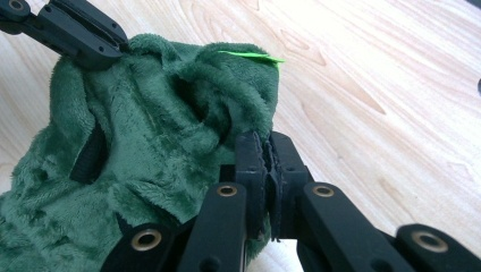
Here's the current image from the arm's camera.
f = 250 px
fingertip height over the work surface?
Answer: 0.091m
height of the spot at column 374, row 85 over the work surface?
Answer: 0.000m
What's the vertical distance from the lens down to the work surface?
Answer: 0.197m
